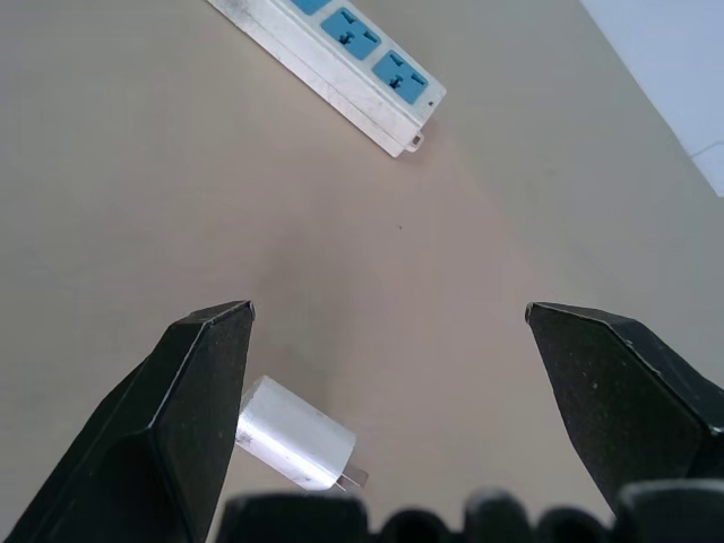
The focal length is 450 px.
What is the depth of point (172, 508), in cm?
6.3
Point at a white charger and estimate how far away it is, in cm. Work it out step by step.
Location: (295, 434)
Opposite edges: (280, 472), (320, 412)
Apparent span = √((320 - 280)² + (472 - 412)²) = 72 px
Real span ≈ 2.7 cm
Depth = focal length · real span / apparent span = 450 · 2.7 / 72 = 16.9 cm
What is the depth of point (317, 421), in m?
0.176
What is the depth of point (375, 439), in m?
0.206
